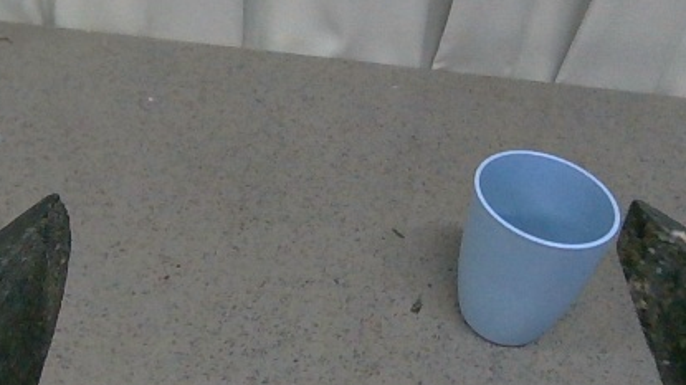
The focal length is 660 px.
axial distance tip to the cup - 23.5 centimeters.
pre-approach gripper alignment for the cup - 15.6 centimeters to the right, 20.2 centimeters down.
